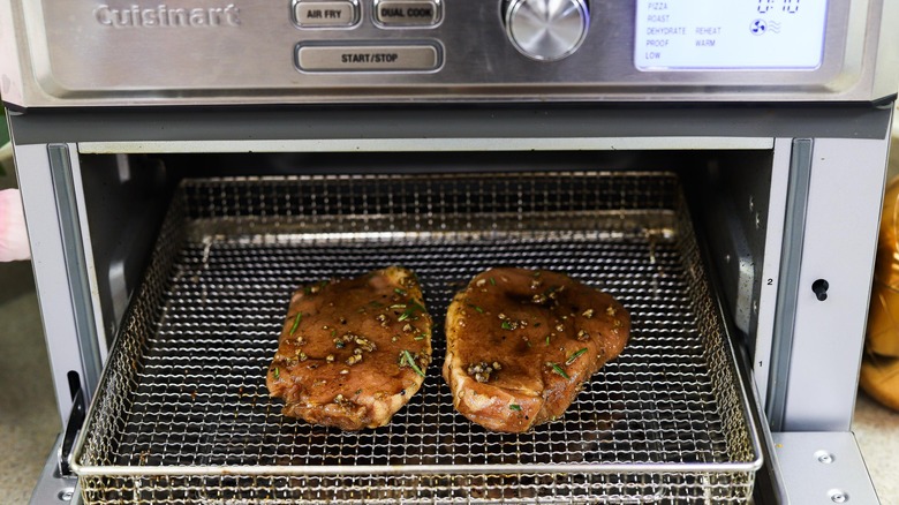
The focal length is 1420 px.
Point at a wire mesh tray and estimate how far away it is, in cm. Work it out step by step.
Position in the image: (429, 449)
Edges: (111, 356), (728, 343)
Apparent size = sqrt((728 - 111)^2 + (356 - 343)^2) = 617 px
Physical size: about 28.5 cm
Distance from the camera = focal length * physical size / apparent size = 1420 * 28.5 / 617 = 65.6 cm
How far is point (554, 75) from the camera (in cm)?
55.4
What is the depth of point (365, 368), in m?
0.617
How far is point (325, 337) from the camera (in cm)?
64.3
